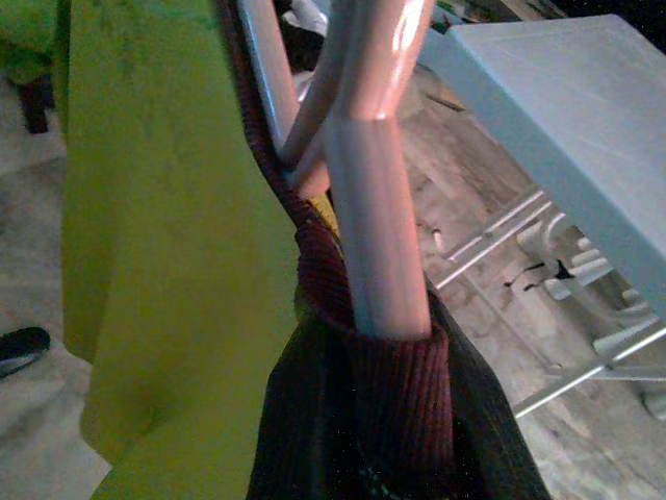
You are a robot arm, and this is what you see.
pixel (563, 43) depth (from camera) = 24.5in
pixel (416, 480)-pixel (589, 143) closer to camera = pixel (416, 480)
viewer distance to pixel (530, 346) = 49.9in
line length pixel (581, 20) to pixel (416, 480) = 37.2in
larger camera distance pixel (581, 20) or pixel (543, 256) = pixel (543, 256)
range to pixel (617, 173) = 17.4in
line length pixel (617, 173) to pixel (530, 346) = 37.7in
